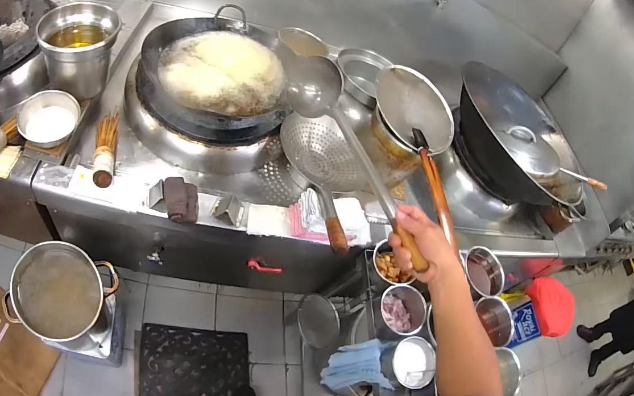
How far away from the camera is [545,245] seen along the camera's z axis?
1.280m

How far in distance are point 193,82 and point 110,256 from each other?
0.651 metres

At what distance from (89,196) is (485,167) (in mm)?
1219

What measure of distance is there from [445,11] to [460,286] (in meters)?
1.235

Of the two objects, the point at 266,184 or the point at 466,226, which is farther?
the point at 466,226

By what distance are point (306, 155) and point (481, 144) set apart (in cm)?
65.7

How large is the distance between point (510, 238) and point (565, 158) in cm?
39.5

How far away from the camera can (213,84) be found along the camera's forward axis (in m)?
0.837

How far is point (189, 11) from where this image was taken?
1185 millimetres

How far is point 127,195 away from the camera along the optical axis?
0.698 meters

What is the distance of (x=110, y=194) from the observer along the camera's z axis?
68.7cm

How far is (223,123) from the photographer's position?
83.3 centimetres

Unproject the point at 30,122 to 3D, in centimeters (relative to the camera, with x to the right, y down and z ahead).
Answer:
(-68.6, -15.9, 61.9)

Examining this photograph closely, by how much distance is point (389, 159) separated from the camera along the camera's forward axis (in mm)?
991

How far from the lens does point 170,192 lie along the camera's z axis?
0.699 meters

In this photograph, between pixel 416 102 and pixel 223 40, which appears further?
pixel 416 102

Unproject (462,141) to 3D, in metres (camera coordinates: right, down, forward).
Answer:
(0.555, -0.200, 1.234)

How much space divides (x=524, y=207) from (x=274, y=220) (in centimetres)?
108.6

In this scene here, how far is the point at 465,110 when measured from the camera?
120.8cm

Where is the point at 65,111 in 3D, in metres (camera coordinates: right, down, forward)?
(-0.597, -0.187, 0.655)
